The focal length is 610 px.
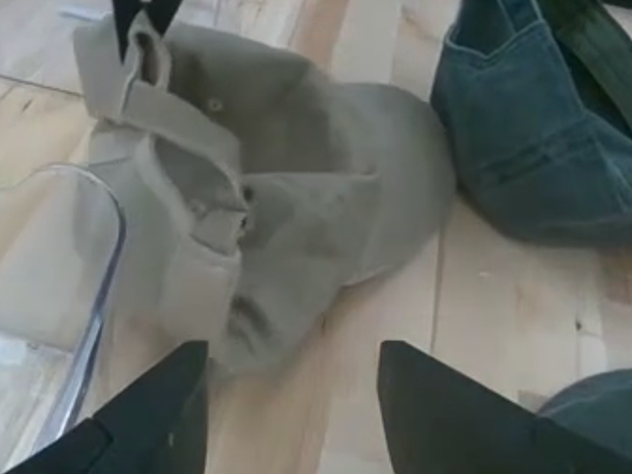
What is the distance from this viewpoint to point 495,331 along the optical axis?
12.98 inches

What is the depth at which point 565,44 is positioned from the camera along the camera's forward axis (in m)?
0.46

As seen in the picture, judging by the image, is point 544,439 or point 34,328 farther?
point 34,328

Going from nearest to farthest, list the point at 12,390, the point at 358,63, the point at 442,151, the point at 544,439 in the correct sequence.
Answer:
1. the point at 544,439
2. the point at 12,390
3. the point at 442,151
4. the point at 358,63

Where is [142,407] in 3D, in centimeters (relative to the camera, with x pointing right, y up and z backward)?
(-2.2, -2.2, -7.5)

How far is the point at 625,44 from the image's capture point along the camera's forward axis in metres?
0.45

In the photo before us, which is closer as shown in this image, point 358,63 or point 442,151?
point 442,151

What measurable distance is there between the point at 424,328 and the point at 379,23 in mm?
301

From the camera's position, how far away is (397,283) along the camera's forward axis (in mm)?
338

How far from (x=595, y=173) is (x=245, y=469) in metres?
0.23

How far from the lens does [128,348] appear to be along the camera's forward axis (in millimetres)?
279

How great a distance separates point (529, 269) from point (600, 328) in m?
0.05

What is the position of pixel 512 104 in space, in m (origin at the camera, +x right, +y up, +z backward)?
(0.102, 0.070, -0.339)

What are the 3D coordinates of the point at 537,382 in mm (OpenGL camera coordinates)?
(108, -73, -313)

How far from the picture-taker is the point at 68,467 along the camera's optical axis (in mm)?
59

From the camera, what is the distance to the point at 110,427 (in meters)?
0.07

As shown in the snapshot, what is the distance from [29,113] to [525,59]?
293 millimetres

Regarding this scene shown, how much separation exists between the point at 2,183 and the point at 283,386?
0.649 ft

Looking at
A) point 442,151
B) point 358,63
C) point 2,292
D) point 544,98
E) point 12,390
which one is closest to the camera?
point 12,390

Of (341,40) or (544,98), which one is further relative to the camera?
(341,40)

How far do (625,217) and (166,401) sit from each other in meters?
0.31

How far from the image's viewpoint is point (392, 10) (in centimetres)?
54.3

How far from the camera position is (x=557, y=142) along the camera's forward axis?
0.33 metres
